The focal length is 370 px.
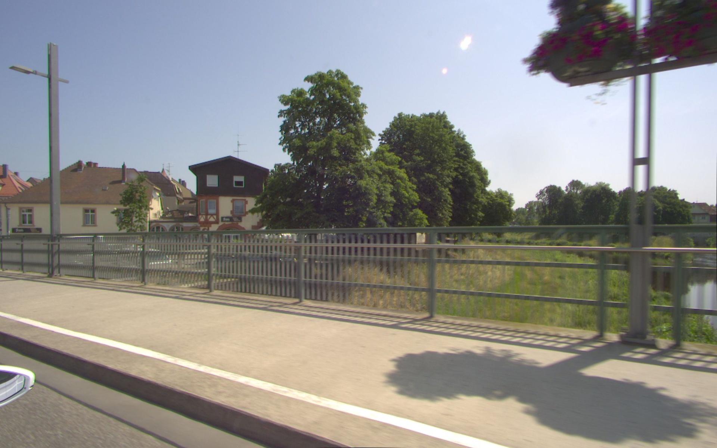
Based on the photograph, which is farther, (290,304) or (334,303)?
(334,303)

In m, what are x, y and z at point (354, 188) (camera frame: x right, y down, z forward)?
(-0.30, -2.57, 23.09)

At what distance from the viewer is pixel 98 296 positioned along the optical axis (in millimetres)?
7726

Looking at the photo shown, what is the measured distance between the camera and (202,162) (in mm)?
43836

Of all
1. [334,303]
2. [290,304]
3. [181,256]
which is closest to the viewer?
[181,256]

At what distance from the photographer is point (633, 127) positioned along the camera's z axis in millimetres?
4168

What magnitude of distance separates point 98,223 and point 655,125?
2220 inches

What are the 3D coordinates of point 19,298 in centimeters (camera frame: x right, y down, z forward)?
(-719, 139, 777)

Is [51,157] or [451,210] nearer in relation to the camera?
[51,157]

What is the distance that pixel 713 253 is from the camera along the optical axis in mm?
3753

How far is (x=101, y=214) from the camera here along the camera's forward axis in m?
47.1

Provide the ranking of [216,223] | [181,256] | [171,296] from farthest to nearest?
[216,223] > [181,256] > [171,296]

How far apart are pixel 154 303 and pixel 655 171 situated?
7.89m

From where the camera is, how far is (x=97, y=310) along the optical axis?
6.42m

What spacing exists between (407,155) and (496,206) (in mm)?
44305

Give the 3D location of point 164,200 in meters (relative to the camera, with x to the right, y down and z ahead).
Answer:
(-32.99, -4.94, 62.12)

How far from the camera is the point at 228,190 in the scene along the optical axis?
148 ft

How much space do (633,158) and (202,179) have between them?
151 feet

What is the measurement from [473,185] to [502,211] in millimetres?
34580

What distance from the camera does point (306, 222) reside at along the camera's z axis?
22928mm

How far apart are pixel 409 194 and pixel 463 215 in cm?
1572

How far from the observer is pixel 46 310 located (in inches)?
259
